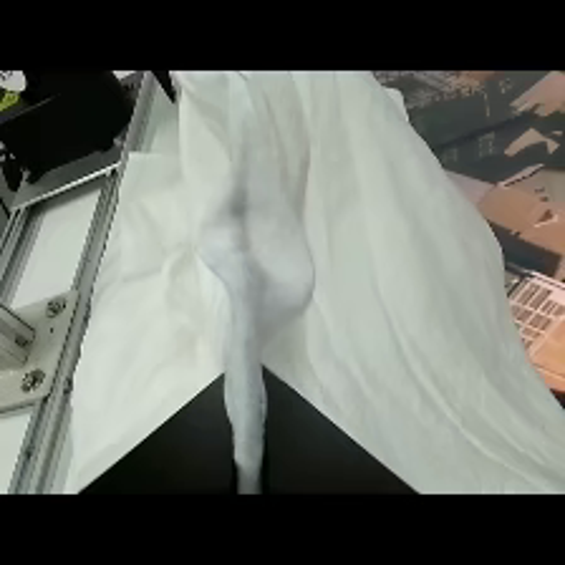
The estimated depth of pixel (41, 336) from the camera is 507 millimeters.
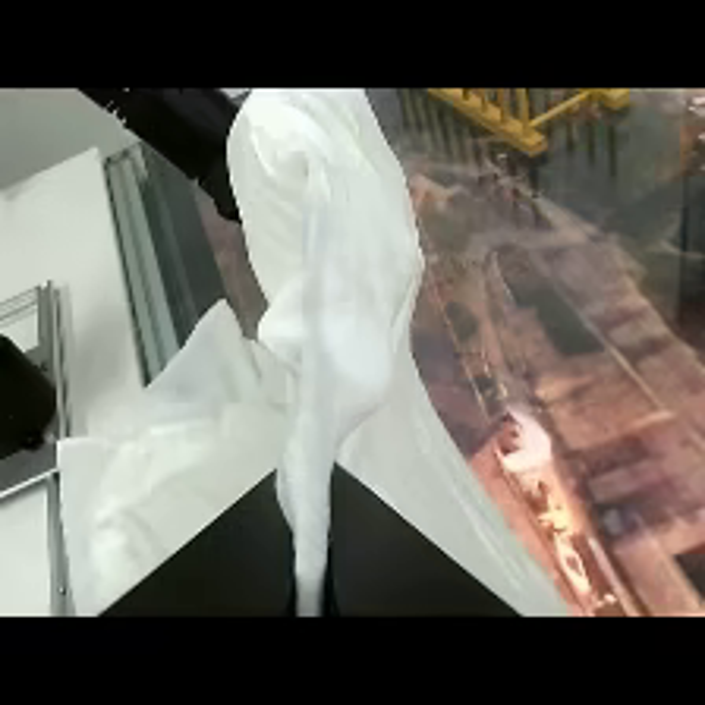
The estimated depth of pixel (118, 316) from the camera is 814 millimeters.
